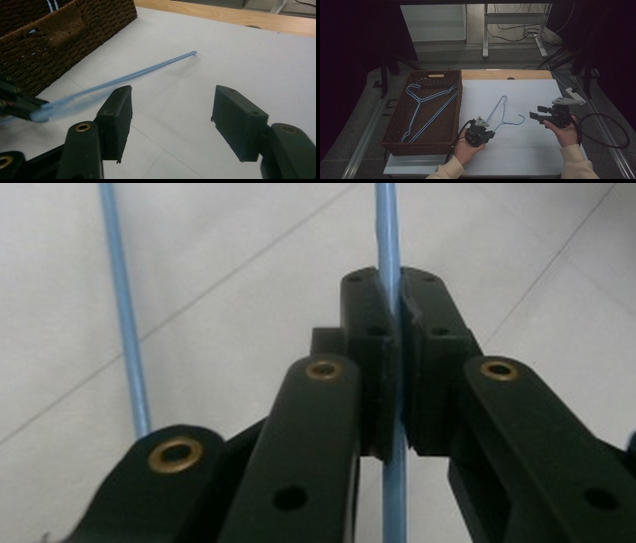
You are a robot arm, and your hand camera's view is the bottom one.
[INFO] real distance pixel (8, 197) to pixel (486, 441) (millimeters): 189
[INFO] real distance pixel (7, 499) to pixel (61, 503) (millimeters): 14
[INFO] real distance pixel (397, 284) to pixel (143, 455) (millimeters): 72
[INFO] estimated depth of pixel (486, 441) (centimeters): 6.8
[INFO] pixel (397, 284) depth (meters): 0.110
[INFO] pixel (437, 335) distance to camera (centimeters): 8.6
